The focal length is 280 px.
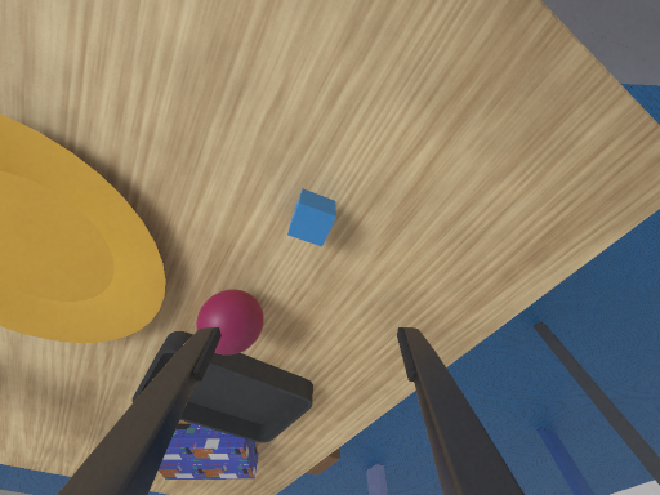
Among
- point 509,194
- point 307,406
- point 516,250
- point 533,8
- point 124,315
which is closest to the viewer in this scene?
point 533,8

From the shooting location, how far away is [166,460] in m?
0.39

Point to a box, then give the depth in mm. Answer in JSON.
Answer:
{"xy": [208, 455], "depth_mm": 385}

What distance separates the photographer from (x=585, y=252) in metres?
0.24

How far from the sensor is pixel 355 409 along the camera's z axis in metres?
0.38

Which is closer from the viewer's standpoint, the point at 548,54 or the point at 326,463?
the point at 548,54

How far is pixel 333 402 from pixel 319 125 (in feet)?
1.14

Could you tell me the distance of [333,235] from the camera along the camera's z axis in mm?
235

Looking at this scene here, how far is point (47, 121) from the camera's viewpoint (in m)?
0.19

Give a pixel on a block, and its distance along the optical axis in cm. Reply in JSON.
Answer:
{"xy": [312, 218], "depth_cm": 19.6}

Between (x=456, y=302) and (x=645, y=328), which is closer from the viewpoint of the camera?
(x=456, y=302)

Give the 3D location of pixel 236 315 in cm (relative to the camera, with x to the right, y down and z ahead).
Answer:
(-7.6, 5.5, 22.7)

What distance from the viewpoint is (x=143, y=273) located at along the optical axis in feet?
0.79

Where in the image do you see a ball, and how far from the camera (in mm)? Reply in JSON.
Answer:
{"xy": [232, 320], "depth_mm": 225}

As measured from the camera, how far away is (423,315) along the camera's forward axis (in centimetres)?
28.6

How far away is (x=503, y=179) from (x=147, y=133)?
10.17 inches

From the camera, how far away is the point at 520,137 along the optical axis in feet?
0.64

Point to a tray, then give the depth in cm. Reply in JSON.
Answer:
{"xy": [237, 395], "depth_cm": 35.9}

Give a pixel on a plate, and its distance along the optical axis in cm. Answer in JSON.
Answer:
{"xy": [70, 246], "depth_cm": 23.6}

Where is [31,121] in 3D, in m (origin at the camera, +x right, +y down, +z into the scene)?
(-0.201, -0.085, 0.187)

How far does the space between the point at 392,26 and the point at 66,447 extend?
69.8cm

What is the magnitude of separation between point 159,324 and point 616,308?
2.13 meters
